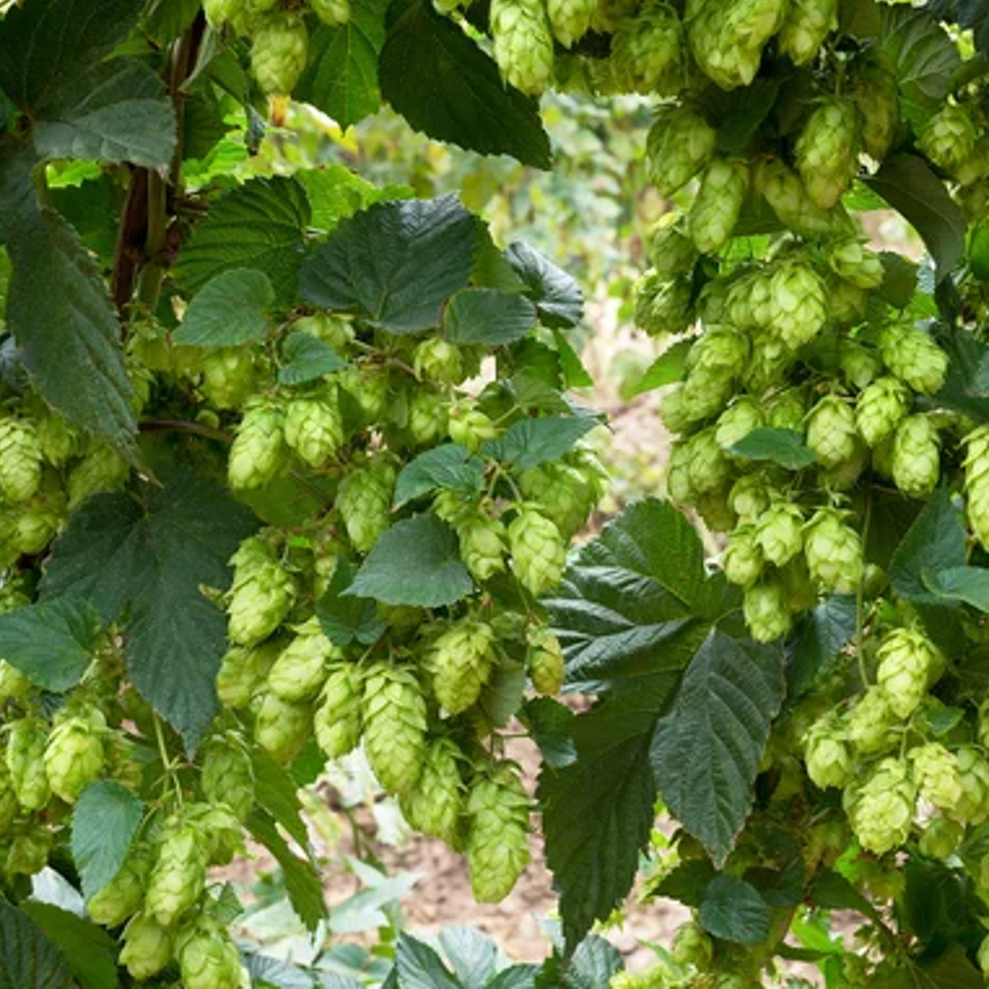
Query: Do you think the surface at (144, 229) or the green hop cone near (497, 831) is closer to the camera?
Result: The green hop cone near (497, 831) is closest.
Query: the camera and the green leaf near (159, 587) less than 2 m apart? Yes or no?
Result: Yes.
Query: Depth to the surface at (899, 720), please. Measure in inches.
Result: It's 35.3 in away.
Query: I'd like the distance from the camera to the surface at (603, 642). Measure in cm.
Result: 98.6 cm from the camera.
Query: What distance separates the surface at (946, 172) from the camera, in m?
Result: I'd estimate 0.948 m.
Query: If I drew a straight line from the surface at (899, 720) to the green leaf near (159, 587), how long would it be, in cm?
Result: 25.6 cm
